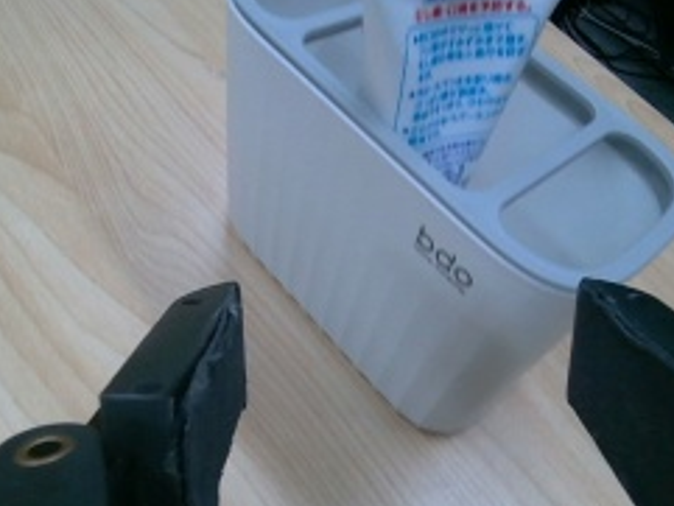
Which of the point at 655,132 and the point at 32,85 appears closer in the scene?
the point at 32,85

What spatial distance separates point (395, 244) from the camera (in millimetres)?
178

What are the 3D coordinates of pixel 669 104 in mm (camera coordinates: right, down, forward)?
(932, -415, 1678)

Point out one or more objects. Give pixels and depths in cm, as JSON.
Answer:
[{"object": "white toothpaste tube", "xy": [460, 57], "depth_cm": 15.5}, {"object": "pale grey holder", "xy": [398, 239], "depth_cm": 17.6}]

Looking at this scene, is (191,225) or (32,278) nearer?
(32,278)

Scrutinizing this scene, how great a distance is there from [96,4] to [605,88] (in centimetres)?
31.8

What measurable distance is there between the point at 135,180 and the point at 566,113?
18.7 centimetres

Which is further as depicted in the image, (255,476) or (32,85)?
(32,85)

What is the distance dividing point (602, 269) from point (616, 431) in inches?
2.79

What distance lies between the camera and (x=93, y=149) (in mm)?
288

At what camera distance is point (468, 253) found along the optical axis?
15.5 cm

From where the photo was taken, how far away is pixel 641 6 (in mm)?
1963

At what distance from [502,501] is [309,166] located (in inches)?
5.64

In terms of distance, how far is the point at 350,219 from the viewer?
0.627 ft

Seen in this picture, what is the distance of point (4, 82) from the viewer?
0.994 ft

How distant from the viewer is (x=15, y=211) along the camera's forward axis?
26.1 centimetres

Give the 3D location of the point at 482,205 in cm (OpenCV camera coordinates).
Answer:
(3.7, -1.2, 15.3)

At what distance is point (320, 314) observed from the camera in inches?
9.54
